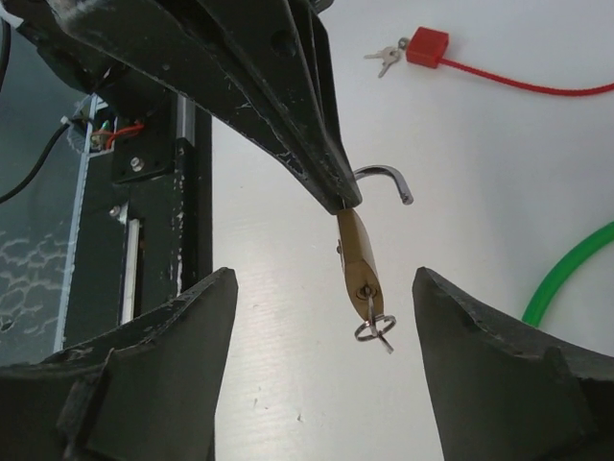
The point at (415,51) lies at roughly 39 cm from the camera.
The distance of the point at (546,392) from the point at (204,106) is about 12 cm.
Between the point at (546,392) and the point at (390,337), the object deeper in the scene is the point at (390,337).
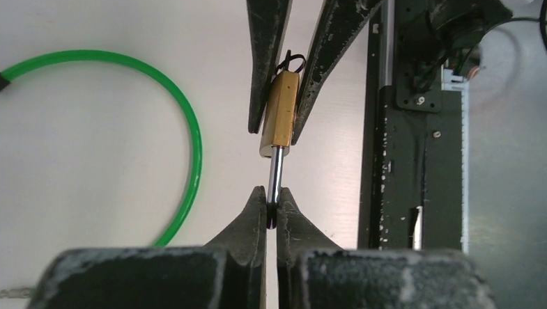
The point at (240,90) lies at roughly 40 cm from the camera.
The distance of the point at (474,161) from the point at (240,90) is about 35 cm.
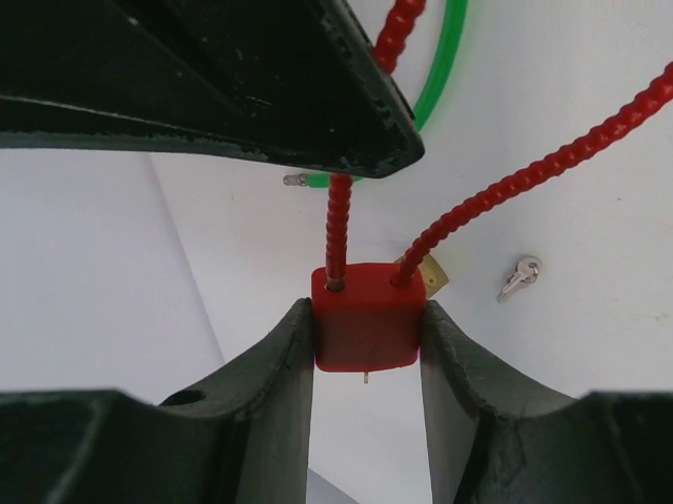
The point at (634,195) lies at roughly 22 cm from the camera.
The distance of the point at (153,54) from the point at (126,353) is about 66 cm.
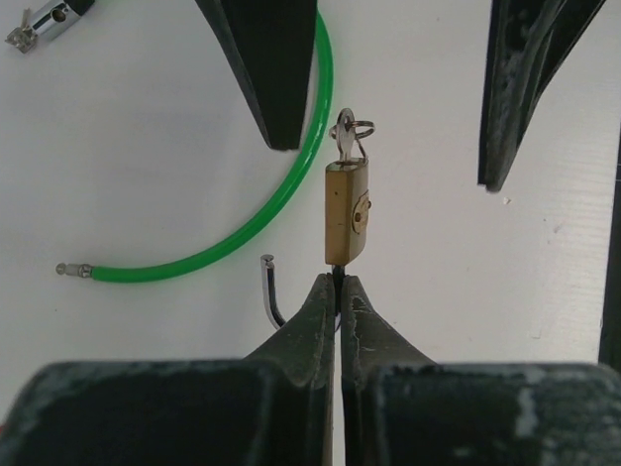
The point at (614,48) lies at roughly 29 cm from the camera.
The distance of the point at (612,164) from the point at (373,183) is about 17 cm.
